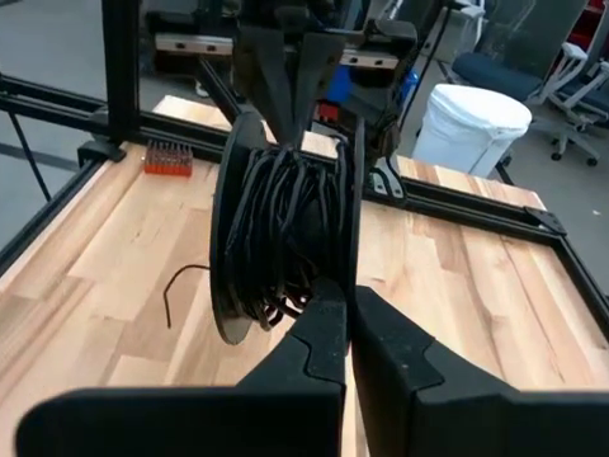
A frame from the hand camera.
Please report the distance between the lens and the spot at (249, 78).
Roughly 272 millimeters.

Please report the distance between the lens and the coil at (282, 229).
Roughly 120 millimeters.

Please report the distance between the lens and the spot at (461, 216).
Roughly 670 millimeters.

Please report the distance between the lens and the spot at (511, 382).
Roughly 452 millimeters.

